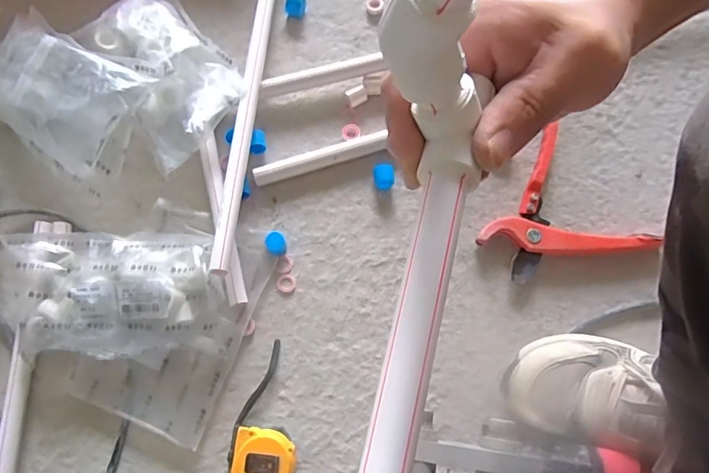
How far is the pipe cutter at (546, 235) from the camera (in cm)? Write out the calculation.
Edge pixels: (547, 126), (657, 250)
Real span across the view ≈ 18.9 cm
Apparent span = √((657 − 547)² + (250 − 126)²) = 166 px
Focal length ≈ 480 px
Distance = focal length × real span ÷ apparent span = 480 × 18.9 ÷ 166 = 54.7 cm
